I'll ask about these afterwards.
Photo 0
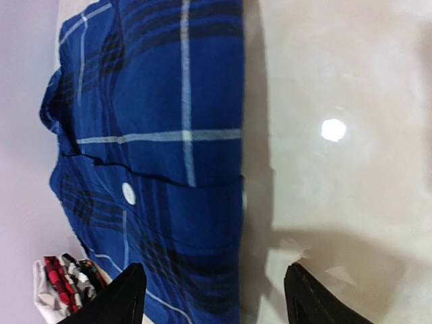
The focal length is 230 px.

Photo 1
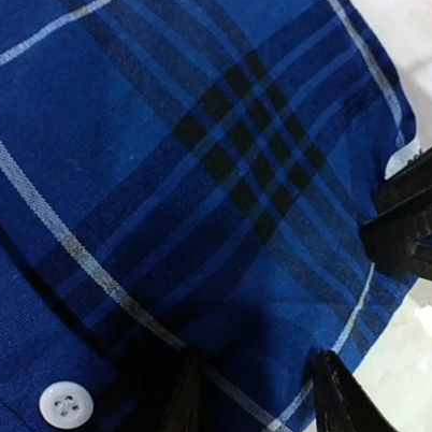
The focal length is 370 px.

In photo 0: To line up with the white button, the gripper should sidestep left.
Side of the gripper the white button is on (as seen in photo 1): left
